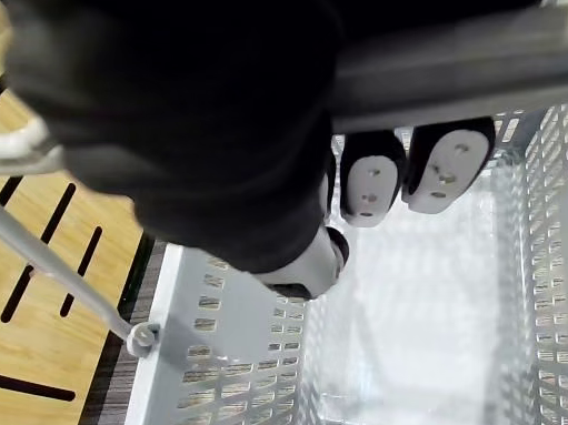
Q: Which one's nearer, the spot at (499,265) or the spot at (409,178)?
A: the spot at (409,178)
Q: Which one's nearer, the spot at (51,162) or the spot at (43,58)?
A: the spot at (43,58)
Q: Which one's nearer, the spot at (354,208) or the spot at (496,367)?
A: the spot at (354,208)
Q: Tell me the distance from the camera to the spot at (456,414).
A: 0.270 m
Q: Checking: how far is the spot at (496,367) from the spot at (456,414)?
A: 0.053 m
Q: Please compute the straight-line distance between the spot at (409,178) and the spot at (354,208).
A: 0.019 m
